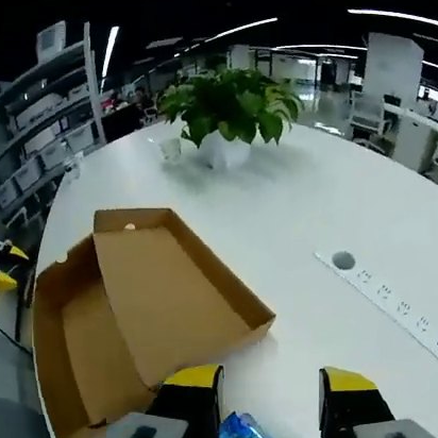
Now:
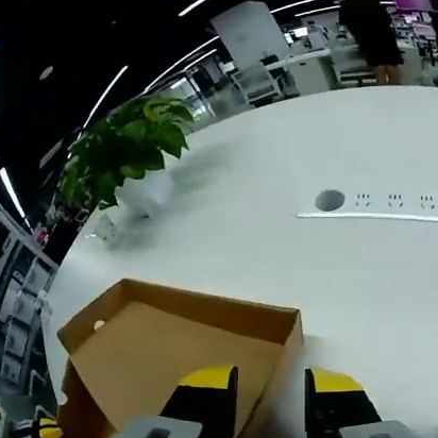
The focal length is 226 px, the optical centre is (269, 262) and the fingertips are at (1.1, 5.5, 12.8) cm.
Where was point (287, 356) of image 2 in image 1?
[247, 340]
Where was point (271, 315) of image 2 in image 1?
[257, 306]
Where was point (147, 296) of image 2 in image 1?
[177, 231]
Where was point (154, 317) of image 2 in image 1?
[174, 249]
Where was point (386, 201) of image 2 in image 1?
[378, 288]
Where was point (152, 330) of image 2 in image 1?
[172, 257]
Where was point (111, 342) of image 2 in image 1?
[134, 245]
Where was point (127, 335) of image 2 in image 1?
[148, 250]
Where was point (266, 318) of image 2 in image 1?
[252, 306]
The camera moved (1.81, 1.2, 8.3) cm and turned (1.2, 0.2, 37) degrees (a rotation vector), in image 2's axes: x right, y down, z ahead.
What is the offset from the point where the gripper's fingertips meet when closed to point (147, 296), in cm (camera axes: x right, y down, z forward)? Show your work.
Same point in image 1: (177, 231)
Lens distortion: too large to triangulate
Depth ~ 27.2 cm
Right of the camera ~ -16.7 cm
Down from the camera ~ 4.6 cm
From the fingertips = (right, down, depth) - fingertips = (-16.7, 4.6, 27.2) - (1.1, 5.5, 12.8) = (-17.8, -0.9, 14.4) cm
Is that point where the fingertips would close? no
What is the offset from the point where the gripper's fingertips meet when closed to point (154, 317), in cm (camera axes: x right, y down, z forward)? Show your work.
Same point in image 1: (174, 249)
Lens distortion: too large to triangulate
Depth ~ 26.0 cm
Right of the camera ~ -15.0 cm
Down from the camera ~ 7.1 cm
From the fingertips = (right, down, depth) - fingertips = (-15.0, 7.1, 26.0) - (1.1, 5.5, 12.8) = (-16.1, 1.6, 13.2) cm
Is that point where the fingertips would close? no
